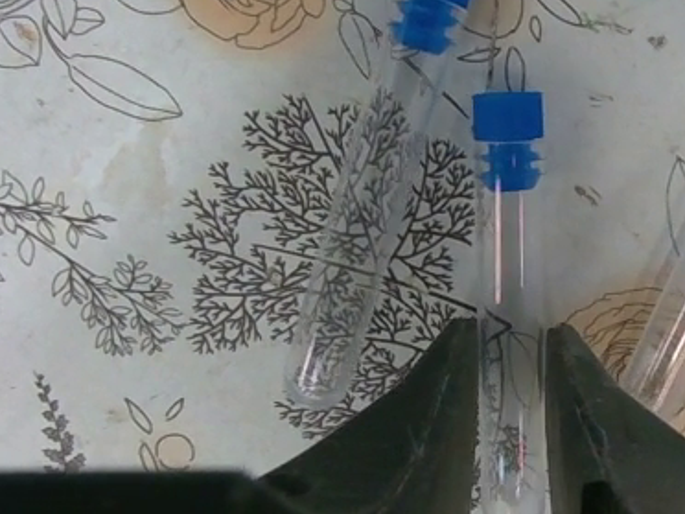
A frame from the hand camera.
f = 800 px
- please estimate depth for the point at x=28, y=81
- 15.3cm
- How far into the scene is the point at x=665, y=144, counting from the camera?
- 14.2cm
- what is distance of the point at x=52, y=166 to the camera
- 15.5cm
